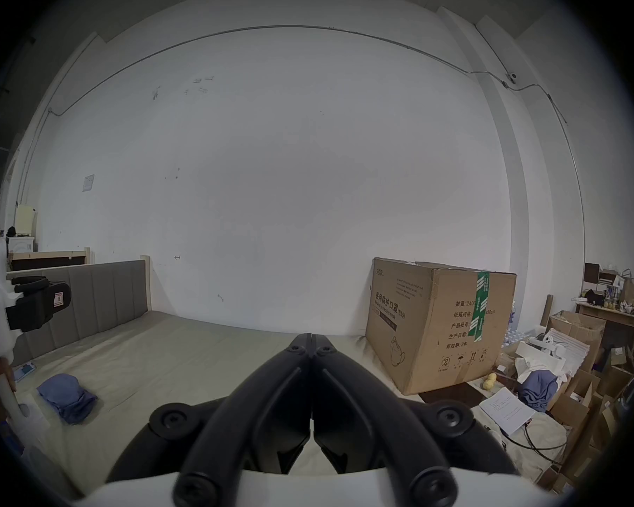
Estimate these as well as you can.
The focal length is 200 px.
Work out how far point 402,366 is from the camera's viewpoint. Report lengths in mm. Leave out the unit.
667
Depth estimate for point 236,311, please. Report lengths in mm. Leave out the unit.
1134
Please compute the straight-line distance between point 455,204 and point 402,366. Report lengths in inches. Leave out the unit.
46.7
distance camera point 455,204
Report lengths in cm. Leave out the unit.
121.5
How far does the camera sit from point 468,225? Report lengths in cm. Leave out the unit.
123.0
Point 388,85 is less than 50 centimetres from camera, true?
No
